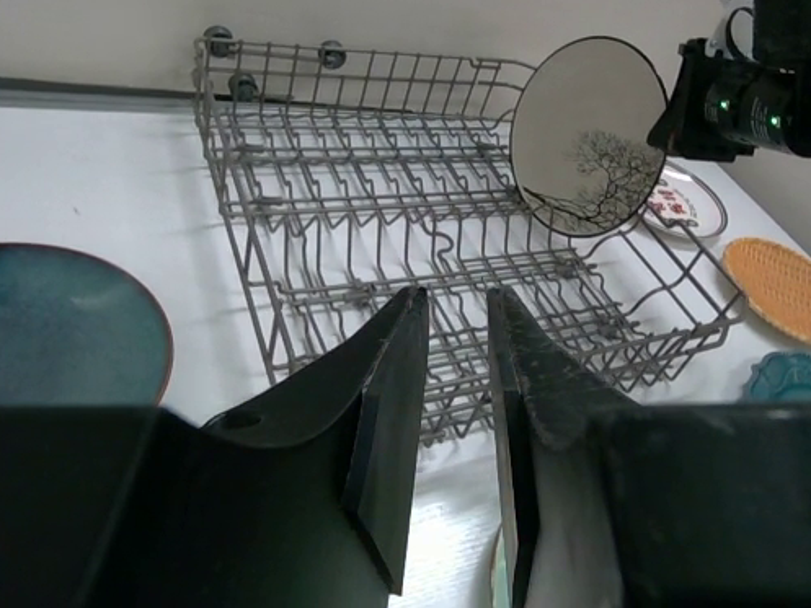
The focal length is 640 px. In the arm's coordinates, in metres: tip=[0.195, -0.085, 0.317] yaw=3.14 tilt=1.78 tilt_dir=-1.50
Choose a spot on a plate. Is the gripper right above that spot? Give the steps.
Plate: pixel (56, 328)
Spot straight below the gripper: below the picture
Offset right in the picture ≈ -0.207 m
Offset up in the picture ≈ 0.193 m
Picture right, in the arm's axes = (cos(yaw), sin(yaw)) = (cos(3.14), sin(3.14)) = (-1.000, 0.002)
Picture up, in the arm's axes = (-sin(yaw), cos(yaw)) = (-0.002, -1.000)
Move = offset right × picture right + offset up × picture up = -0.207 × (-1.000, 0.002) + 0.193 × (-0.002, -1.000) = (0.207, -0.193) m
Target = tip + move = (0.195, -0.085) + (0.207, -0.193) = (0.402, -0.278) m
Length of the move = √(0.207² + (-0.193)²) = 0.283 m
Lined up (within 0.02 m)? 0.283 ≥ 0.02, so no
